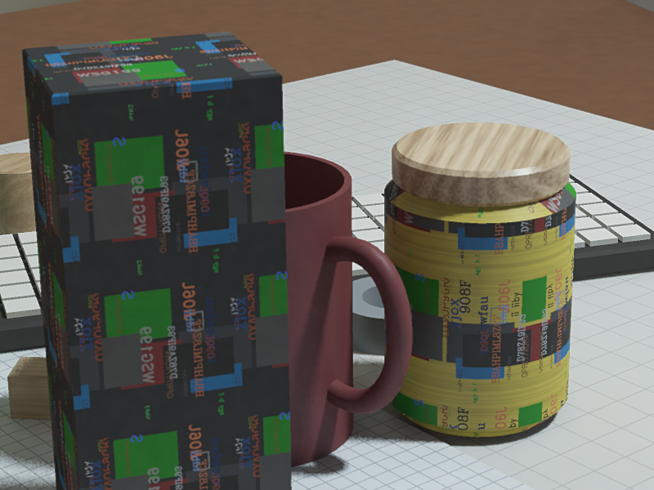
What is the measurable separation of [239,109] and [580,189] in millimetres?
445

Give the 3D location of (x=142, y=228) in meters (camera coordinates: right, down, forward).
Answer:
(-0.060, -0.005, 0.544)

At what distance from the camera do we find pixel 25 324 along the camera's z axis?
2.576 feet

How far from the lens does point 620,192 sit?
3.293ft

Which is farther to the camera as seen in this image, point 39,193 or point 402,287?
point 402,287

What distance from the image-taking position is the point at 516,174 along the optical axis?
25.89 inches

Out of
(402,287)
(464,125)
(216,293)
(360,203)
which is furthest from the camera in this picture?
(360,203)

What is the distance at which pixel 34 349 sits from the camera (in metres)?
0.790

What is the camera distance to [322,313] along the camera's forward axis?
0.662m

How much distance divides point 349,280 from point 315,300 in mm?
25

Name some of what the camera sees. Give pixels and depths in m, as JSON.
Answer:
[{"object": "cube", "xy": [29, 389], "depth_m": 0.714}]

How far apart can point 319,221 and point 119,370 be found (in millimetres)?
122

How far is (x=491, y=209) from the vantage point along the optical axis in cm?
66.2

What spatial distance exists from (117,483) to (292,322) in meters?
0.113

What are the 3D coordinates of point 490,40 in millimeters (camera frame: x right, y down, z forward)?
(525, -655, 5310)

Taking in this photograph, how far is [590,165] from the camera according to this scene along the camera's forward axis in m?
1.055

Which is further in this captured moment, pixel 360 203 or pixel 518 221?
pixel 360 203

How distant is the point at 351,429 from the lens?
2.309 ft
